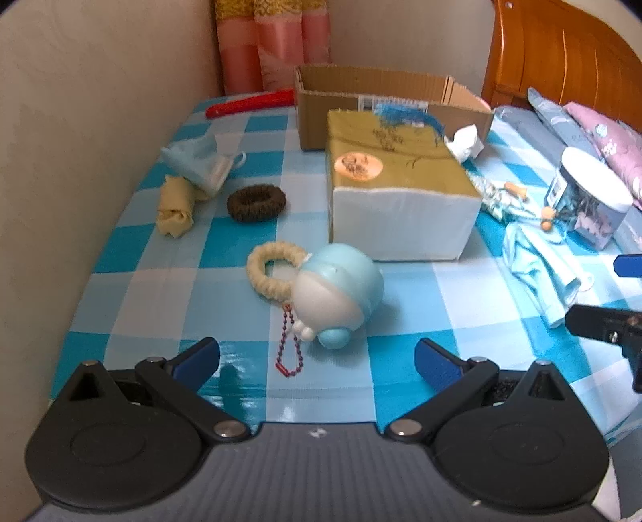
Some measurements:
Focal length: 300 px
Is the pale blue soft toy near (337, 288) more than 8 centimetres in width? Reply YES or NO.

NO

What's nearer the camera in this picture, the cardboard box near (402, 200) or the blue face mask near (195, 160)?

The cardboard box

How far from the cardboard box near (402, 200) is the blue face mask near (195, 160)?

15.7 centimetres

